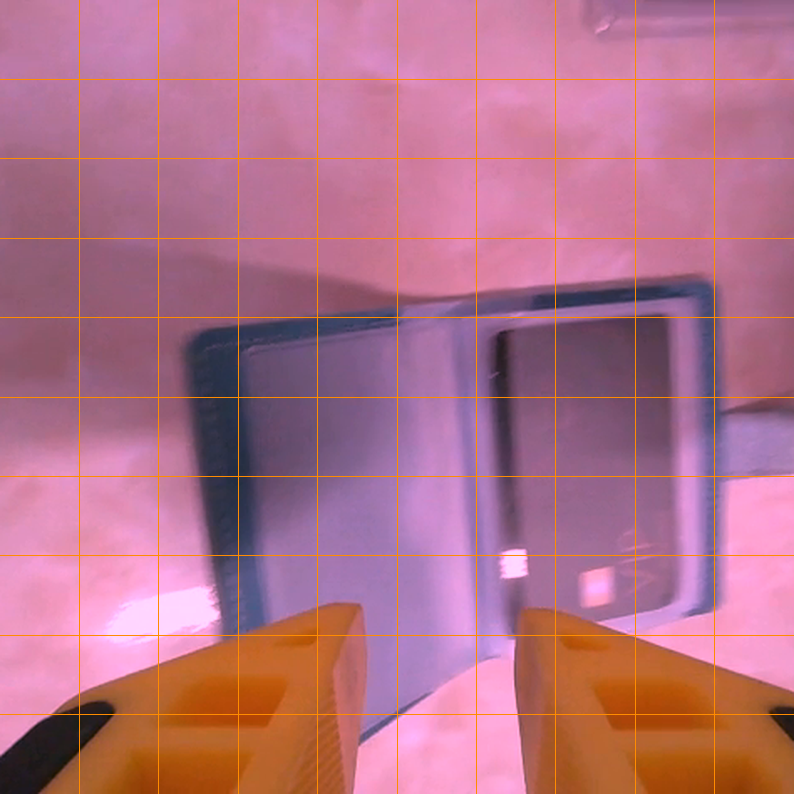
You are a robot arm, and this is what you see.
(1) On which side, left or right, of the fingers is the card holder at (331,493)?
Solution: left
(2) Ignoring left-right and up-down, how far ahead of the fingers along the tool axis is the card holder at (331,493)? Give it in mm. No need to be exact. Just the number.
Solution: 66
